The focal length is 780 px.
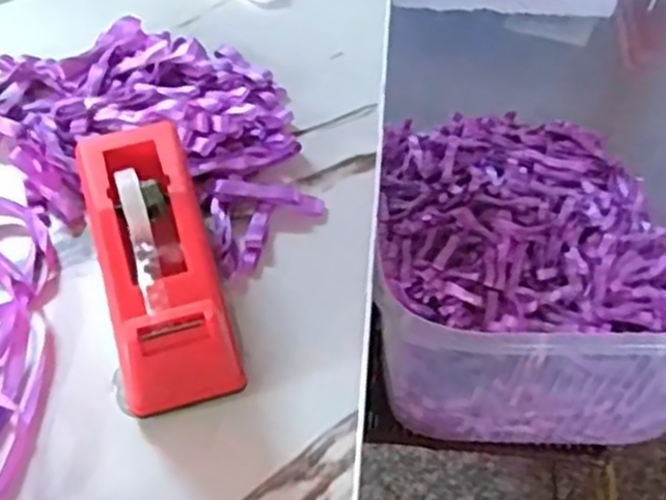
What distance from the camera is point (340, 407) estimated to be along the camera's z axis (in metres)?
0.410

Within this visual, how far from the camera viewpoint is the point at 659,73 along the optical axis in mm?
935

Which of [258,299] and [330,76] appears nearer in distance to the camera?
[258,299]

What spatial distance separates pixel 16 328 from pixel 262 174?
0.600 ft

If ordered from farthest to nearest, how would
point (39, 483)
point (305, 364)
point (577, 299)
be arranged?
point (577, 299) > point (305, 364) > point (39, 483)

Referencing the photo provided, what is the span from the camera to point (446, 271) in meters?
0.811

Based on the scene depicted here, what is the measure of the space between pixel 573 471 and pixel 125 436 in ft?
2.998

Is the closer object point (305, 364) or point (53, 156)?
point (305, 364)

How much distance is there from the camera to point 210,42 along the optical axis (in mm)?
592

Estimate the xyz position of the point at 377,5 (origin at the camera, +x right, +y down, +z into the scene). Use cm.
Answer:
(3.5, -19.8, 63.5)

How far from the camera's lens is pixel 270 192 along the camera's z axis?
1.587 ft

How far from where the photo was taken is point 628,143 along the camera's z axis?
0.989 meters

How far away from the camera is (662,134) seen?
0.936 meters

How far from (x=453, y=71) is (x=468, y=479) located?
113.2cm

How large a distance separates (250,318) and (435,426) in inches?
16.03

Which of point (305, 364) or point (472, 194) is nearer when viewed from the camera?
point (305, 364)

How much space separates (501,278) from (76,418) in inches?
20.19

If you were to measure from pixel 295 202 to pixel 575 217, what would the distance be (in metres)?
0.468

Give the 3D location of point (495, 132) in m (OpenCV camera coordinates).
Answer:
(0.197, -0.144, 0.971)

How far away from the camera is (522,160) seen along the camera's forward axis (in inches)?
35.77

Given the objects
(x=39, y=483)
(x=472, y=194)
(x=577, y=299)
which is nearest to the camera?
(x=39, y=483)

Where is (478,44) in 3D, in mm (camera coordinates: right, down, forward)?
(353, -502, 1930)

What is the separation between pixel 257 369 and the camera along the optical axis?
0.427 m
